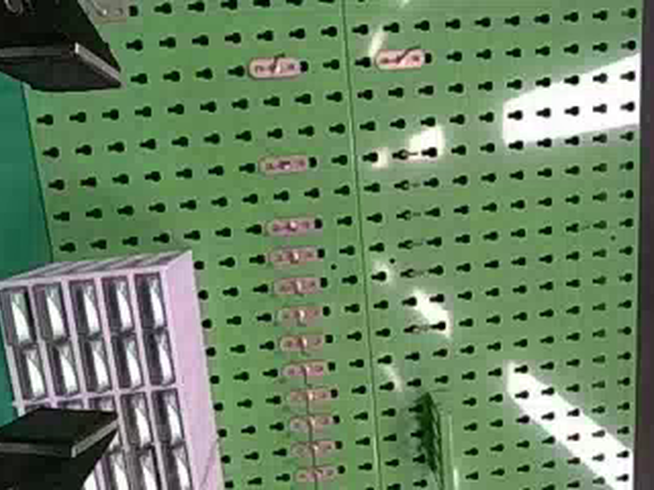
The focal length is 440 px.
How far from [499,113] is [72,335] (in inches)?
28.26

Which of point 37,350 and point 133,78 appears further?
point 133,78

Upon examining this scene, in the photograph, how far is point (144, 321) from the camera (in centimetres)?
57.9

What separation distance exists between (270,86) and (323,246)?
267 millimetres

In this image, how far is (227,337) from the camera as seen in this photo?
0.74 metres

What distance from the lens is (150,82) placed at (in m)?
0.68

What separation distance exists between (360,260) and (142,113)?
426mm

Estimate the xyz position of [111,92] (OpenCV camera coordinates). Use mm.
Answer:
(-331, -234, 678)

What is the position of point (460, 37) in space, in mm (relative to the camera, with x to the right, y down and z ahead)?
(215, -332, 705)

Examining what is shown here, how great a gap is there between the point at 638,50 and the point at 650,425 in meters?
2.00

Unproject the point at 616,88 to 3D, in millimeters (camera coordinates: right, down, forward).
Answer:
(486, -263, 733)

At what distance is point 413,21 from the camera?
0.70m

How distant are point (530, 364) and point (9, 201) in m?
0.88

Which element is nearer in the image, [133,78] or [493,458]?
[133,78]

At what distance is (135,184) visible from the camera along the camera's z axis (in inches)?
27.59

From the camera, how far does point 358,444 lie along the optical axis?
78.7 centimetres

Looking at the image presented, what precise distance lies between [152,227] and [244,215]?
5.85 inches

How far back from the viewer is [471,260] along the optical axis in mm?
756

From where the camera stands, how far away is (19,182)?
2.109 ft

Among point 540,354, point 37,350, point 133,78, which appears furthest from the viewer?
point 540,354

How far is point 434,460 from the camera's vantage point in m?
0.76

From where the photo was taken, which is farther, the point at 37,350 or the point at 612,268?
the point at 612,268

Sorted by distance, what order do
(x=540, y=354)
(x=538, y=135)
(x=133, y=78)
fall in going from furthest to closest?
1. (x=540, y=354)
2. (x=538, y=135)
3. (x=133, y=78)
